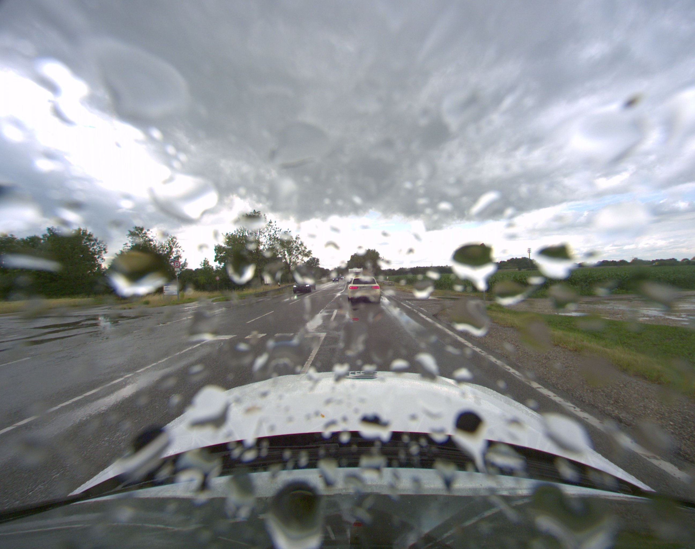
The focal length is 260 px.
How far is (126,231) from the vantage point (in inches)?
1509

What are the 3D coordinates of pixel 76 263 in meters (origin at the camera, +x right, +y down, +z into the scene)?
(-51.59, -1.73, 48.66)

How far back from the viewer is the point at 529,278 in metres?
21.0

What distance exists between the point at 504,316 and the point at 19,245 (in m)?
64.4

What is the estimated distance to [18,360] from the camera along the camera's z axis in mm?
5708

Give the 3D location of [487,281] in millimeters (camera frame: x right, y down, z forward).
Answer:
(11574, 699, 22296)

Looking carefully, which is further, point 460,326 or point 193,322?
point 193,322

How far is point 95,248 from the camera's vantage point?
44.3 metres

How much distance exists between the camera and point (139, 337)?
7.70m

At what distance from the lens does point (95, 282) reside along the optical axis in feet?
150

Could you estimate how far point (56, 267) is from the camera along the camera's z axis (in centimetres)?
3843

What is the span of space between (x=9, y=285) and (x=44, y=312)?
20.3 m

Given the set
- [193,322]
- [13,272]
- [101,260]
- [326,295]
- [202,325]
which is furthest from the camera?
[101,260]

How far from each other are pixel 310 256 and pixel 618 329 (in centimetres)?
5204

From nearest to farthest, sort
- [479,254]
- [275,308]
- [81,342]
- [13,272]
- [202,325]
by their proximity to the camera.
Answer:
[81,342] → [202,325] → [479,254] → [275,308] → [13,272]

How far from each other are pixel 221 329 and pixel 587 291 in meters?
25.8

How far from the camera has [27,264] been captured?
39.5m

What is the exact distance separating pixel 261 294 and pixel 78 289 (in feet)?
126

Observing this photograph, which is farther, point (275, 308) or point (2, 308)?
point (2, 308)

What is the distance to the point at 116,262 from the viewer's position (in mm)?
43327

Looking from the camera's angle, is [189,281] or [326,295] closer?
[326,295]

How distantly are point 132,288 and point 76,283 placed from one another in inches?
818

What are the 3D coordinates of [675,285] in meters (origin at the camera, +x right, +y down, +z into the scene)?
(28.18, 1.04, 22.68)
